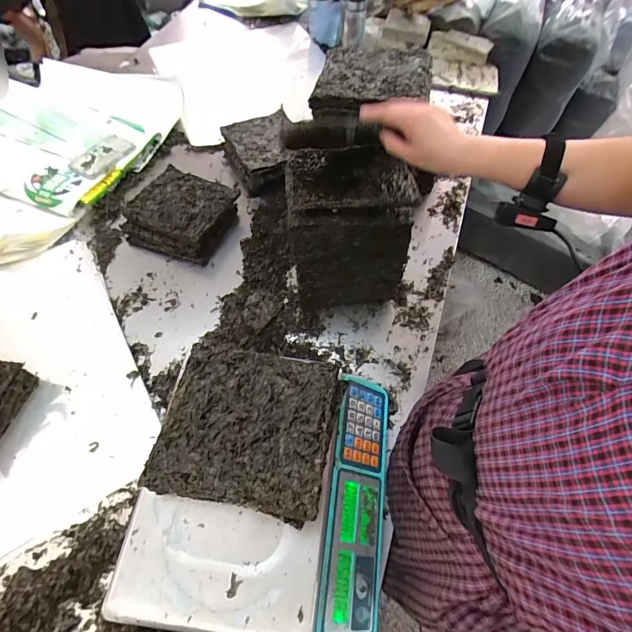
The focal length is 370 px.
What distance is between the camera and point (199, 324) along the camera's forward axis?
776mm

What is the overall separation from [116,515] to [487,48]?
1729 mm

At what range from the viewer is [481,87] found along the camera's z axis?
1.255 meters

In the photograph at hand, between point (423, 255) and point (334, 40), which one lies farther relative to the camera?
point (334, 40)

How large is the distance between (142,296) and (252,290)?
0.239 meters

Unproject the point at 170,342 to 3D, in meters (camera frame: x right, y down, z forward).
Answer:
(-0.293, 0.054, 0.748)

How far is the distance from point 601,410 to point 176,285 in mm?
767

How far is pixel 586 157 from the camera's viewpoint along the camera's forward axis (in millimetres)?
413

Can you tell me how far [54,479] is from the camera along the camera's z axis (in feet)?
2.009

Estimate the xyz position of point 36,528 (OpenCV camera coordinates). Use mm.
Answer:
(-440, 334, 582)

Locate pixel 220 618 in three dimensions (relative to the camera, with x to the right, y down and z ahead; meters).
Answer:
(-0.102, 0.326, 0.399)

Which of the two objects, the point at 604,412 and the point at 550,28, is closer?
the point at 604,412

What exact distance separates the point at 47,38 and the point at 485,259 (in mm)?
2354

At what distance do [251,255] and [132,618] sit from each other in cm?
65.0

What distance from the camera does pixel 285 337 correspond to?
0.760 metres

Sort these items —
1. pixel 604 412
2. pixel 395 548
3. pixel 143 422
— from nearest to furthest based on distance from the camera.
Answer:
pixel 604 412 → pixel 395 548 → pixel 143 422

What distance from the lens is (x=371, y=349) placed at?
2.464 feet

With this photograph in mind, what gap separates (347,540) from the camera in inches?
19.07

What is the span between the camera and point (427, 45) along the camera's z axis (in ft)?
4.361

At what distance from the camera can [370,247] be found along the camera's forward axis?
2.066ft

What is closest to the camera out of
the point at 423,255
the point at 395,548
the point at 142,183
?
the point at 395,548

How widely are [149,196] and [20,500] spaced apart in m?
0.622

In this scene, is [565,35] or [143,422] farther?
[565,35]
